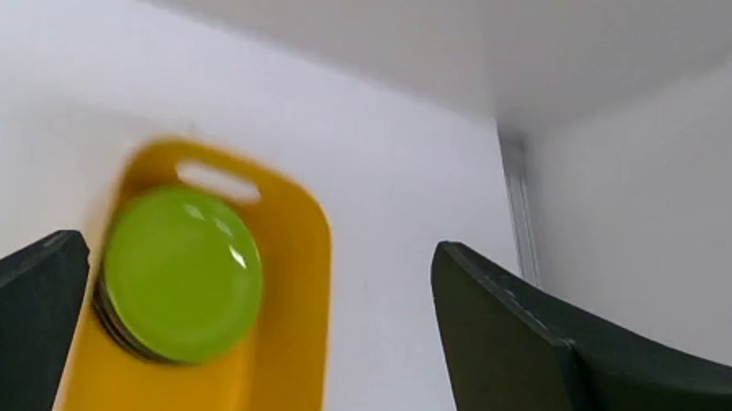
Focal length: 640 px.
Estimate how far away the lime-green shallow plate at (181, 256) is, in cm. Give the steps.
Real span ≈ 15.7 cm
Edges: (121, 212), (245, 335)
Apparent span = √((245 - 121)² + (335 - 212)²) = 175 px
Distance = focal length · real span / apparent span = 640 · 15.7 / 175 = 57.4 cm
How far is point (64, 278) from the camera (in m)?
0.138
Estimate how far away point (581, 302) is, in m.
0.925
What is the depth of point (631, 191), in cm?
89.5
